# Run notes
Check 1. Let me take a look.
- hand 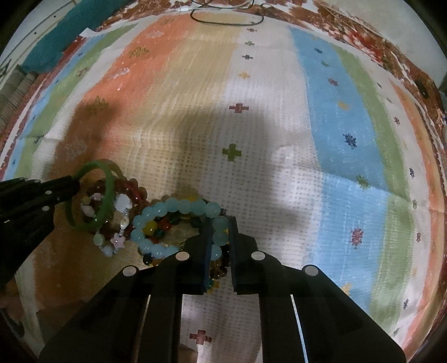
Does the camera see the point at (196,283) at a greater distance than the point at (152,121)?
No.
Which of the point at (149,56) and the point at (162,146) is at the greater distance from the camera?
point at (149,56)
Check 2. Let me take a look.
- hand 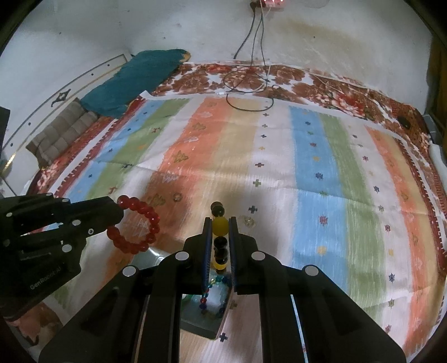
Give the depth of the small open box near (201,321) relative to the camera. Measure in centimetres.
19.2
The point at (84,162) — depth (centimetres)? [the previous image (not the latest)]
14.7
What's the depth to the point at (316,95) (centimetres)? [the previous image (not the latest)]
18.1
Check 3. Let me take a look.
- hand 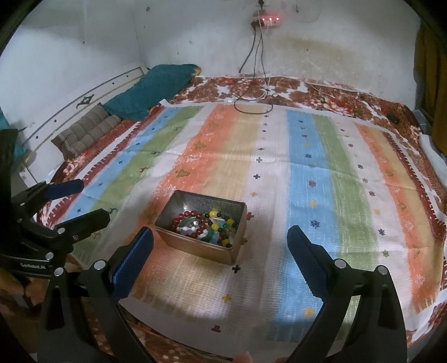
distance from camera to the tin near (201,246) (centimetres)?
24.5
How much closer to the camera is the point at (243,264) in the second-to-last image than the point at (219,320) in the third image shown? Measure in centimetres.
12.0
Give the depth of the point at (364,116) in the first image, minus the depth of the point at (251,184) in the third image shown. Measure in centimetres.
-22.0
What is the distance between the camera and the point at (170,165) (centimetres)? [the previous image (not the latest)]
39.1
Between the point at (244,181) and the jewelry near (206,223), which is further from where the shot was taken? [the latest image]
point at (244,181)
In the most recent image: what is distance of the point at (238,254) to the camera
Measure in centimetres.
28.4
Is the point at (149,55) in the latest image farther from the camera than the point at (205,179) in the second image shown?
Yes.
